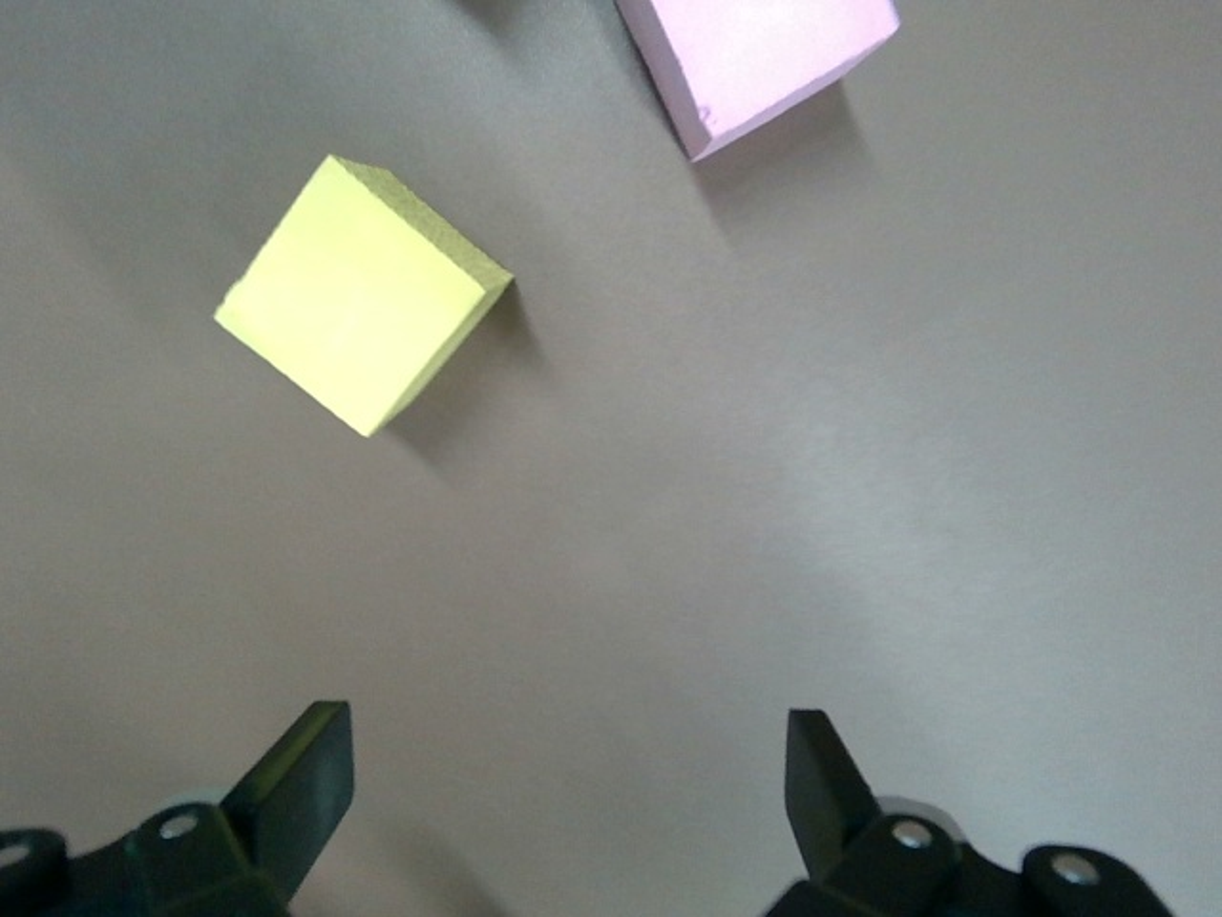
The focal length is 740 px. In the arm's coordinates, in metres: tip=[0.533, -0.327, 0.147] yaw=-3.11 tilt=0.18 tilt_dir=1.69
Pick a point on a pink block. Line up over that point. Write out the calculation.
Pink block: at (732, 62)
Going straight down, the gripper lands at: (585, 517)
Gap right in the picture ≈ 0.047 m
Gap up in the picture ≈ 0.158 m
Picture right, in the arm's axes = (cos(yaw), sin(yaw)) = (cos(-3.11), sin(-3.11)) = (-1.000, -0.032)
Picture up, in the arm's axes = (-sin(yaw), cos(yaw)) = (0.032, -1.000)
Move = gap right * picture right + gap up * picture up = 0.047 * (-1.000, -0.032) + 0.158 * (0.032, -1.000) = (-0.042, -0.160) m
Goal = tip + move = (0.533, -0.327) + (-0.042, -0.160) = (0.491, -0.487) m
Length of the move = sqrt((-0.042)^2 + (-0.160)^2) = 0.165 m
Lined up before moving (within 0.02 m)? 0.165 >= 0.02, so no
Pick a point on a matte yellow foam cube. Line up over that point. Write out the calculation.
Matte yellow foam cube: at (363, 291)
Going straight down, the gripper lands at: (585, 517)
Gap right in the picture ≈ -0.065 m
Gap up in the picture ≈ 0.096 m
Picture right, in the arm's axes = (cos(yaw), sin(yaw)) = (cos(-3.11), sin(-3.11)) = (-1.000, -0.032)
Picture up, in the arm's axes = (-sin(yaw), cos(yaw)) = (0.032, -1.000)
Move = gap right * picture right + gap up * picture up = -0.065 * (-1.000, -0.032) + 0.096 * (0.032, -1.000) = (0.068, -0.094) m
Goal = tip + move = (0.533, -0.327) + (0.068, -0.094) = (0.601, -0.421) m
Length of the move = sqrt(0.068^2 + (-0.094)^2) = 0.116 m
Lined up before moving (within 0.02 m)? 0.116 >= 0.02, so no
